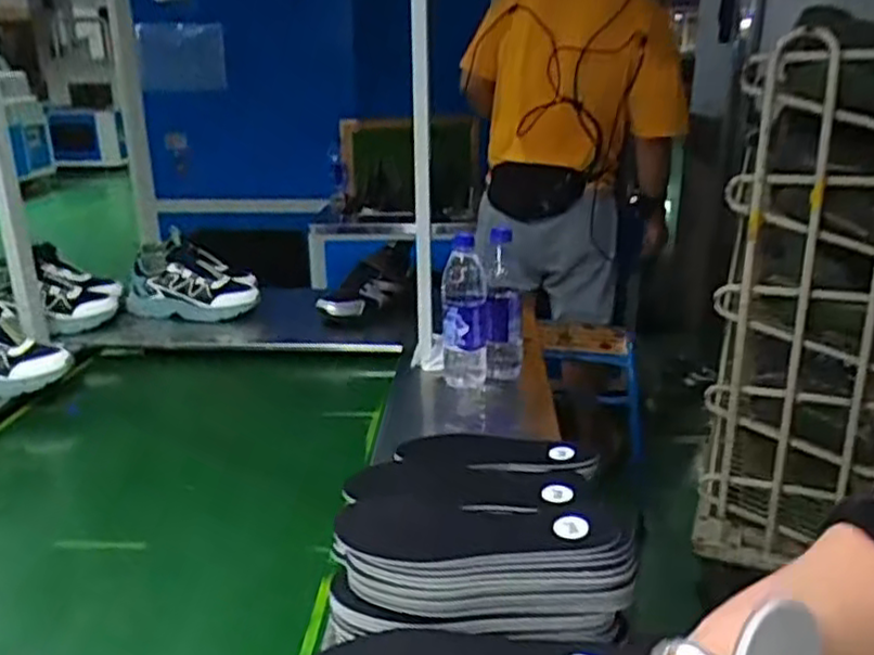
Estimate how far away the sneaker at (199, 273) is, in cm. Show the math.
Opposite edges: (126, 294), (261, 294)
True span across the line of sight: about 24.3 cm
Apparent span = 261 - 126 = 135 px
Focal length: about 760 px
Distance = focal length * true span / apparent span = 760 * 24.3 / 135 = 136.8 cm
